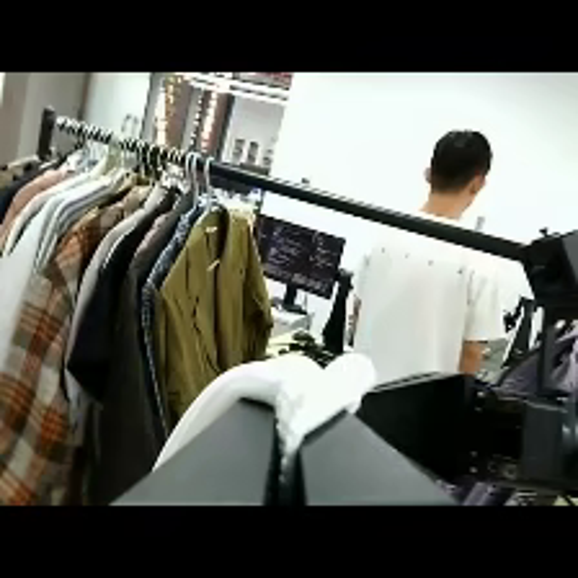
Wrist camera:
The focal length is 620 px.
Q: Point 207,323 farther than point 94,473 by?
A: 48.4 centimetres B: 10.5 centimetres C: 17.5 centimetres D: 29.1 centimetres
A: C: 17.5 centimetres
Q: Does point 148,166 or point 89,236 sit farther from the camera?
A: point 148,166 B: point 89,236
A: A: point 148,166
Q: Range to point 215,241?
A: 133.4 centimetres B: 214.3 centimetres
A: A: 133.4 centimetres
